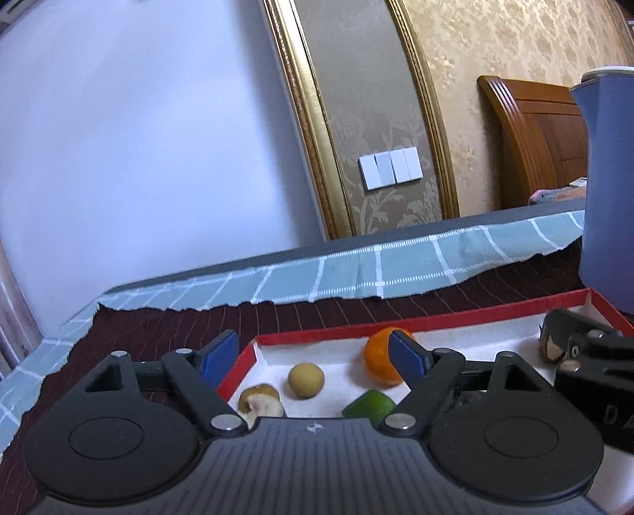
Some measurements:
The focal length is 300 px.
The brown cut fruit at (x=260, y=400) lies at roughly 181 millimeters from the camera.
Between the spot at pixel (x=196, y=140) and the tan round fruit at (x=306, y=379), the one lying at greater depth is the spot at pixel (x=196, y=140).
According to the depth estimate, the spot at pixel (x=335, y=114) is 707 millimeters from the camera.
